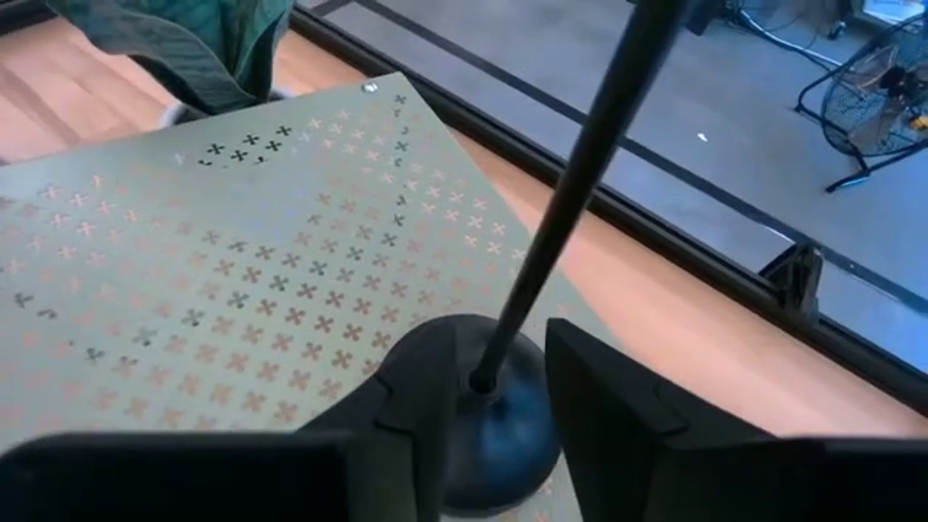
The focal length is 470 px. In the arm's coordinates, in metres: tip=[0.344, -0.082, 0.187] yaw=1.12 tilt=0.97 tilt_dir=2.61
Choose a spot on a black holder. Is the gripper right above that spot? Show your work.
Black holder: pixel (503, 448)
Going straight down, the gripper lands at: (507, 337)
Gap right in the picture ≈ 0.007 m
Gap up in the picture ≈ -0.016 m
Picture right, in the arm's axes = (cos(yaw), sin(yaw)) = (cos(1.12), sin(1.12)) = (0.436, 0.900)
Picture up, in the arm's axes = (-sin(yaw), cos(yaw)) = (-0.900, 0.436)
Move = gap right × picture right + gap up × picture up = 0.007 × (0.436, 0.900) + (-0.016) × (-0.900, 0.436) = (0.017, -0.001) m
Goal = tip + move = (0.344, -0.082) + (0.017, -0.001) = (0.361, -0.083) m
Length of the move = √(0.017² + (-0.001)²) = 0.017 m
Lined up (within 0.02 m)? 0.017 < 0.02, so yes
